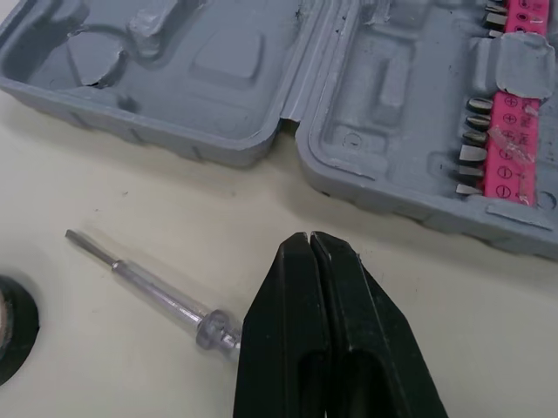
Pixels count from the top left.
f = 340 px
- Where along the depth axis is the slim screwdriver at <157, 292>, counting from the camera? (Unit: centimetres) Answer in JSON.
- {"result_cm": 12.2}
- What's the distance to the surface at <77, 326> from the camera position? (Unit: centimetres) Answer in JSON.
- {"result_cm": 11.8}
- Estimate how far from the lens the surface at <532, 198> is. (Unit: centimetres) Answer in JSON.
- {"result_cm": 11.8}
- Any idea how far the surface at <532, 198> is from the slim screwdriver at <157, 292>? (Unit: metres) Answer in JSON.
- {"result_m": 0.136}
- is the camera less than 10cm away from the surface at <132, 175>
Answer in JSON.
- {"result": false}
